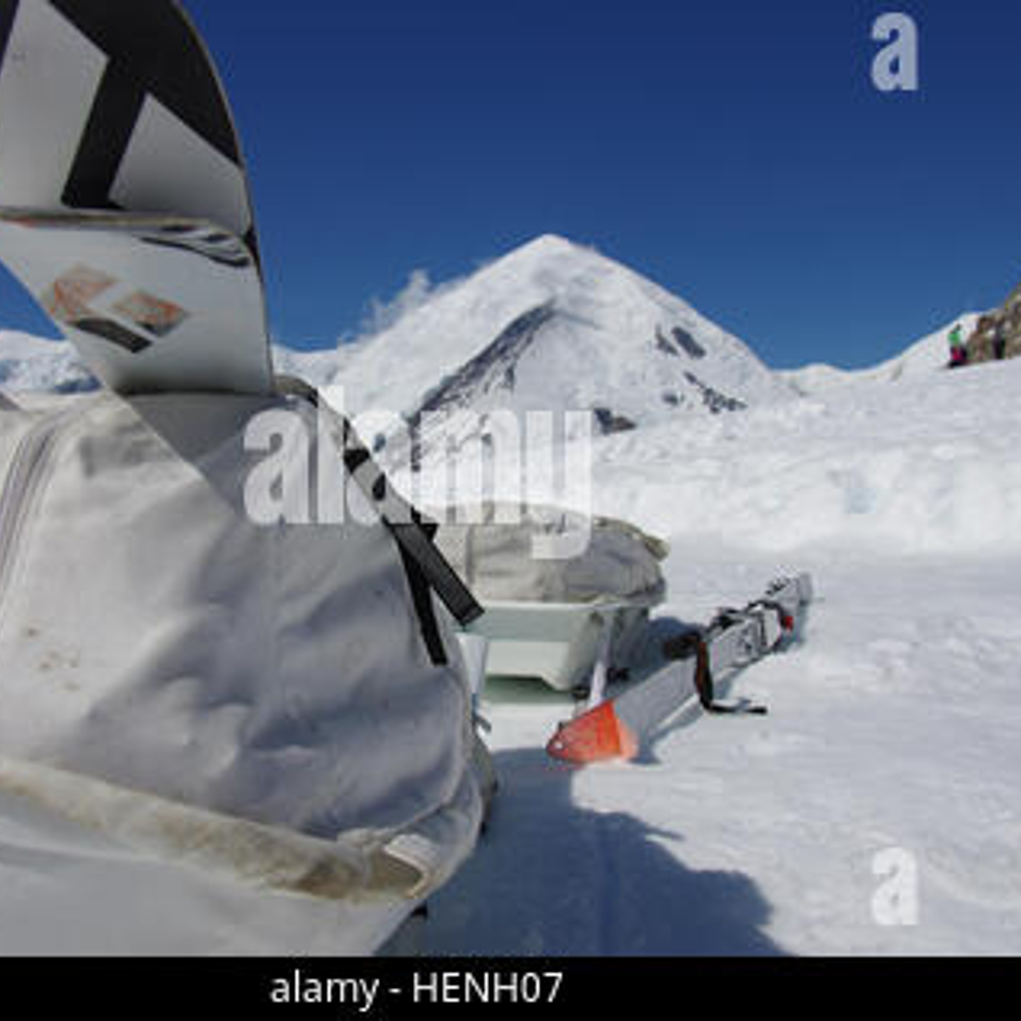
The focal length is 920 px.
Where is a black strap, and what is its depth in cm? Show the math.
Location: (402, 534)
Edges: (287, 377), (447, 663)
Size in the image = sqrt((447 - 287)**2 + (663 - 377)**2) = 328 px
Real size ~ 23.9 cm
Distance = focal length * real size / size in the image = 920 * 23.9 / 328 = 67.0 cm
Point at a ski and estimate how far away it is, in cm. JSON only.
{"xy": [139, 293], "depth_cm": 53.8}
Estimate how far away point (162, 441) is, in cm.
57.1
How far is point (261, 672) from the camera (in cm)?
52.8
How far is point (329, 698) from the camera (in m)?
0.553
